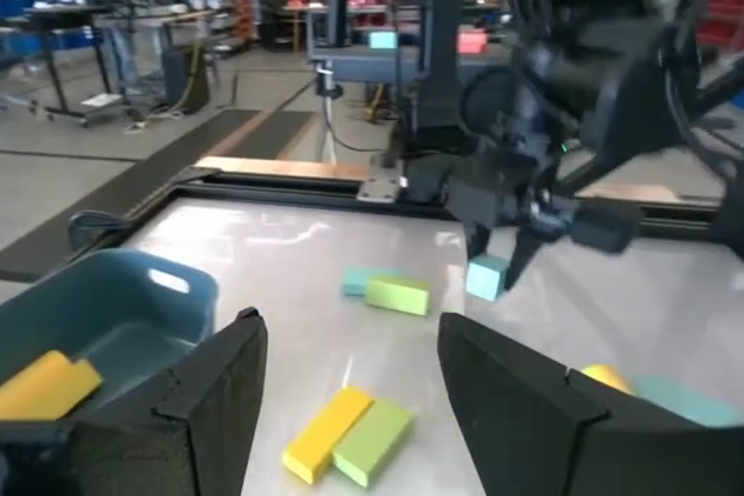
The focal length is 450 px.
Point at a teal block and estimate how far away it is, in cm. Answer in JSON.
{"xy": [485, 274], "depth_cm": 39.5}
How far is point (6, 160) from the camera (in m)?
3.40
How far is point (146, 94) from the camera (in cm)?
441.8
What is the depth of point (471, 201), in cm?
33.5
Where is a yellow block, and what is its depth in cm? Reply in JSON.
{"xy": [307, 452], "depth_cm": 30.0}
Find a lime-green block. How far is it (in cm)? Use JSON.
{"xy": [397, 294], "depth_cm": 43.8}
